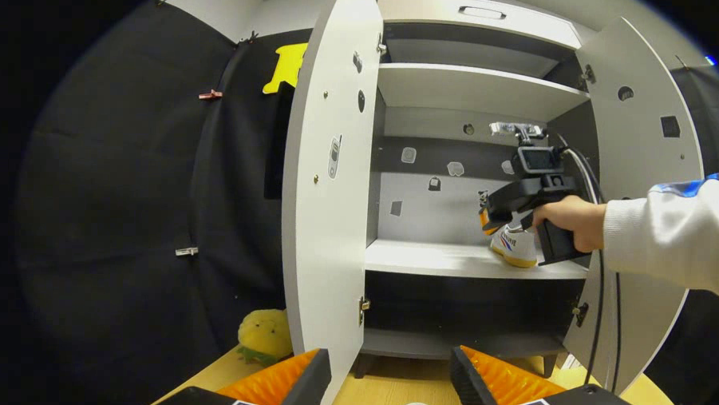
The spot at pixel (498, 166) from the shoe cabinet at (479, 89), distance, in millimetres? About 262 millimetres, straight-line.
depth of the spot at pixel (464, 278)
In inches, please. It's roughly 24.9 inches from the lens.
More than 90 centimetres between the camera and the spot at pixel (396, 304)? No
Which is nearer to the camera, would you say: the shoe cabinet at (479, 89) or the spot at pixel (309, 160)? That's the spot at pixel (309, 160).
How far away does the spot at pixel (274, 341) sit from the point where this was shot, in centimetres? About 55.6 centimetres.
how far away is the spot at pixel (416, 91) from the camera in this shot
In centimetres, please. Close to 58.2 centimetres.
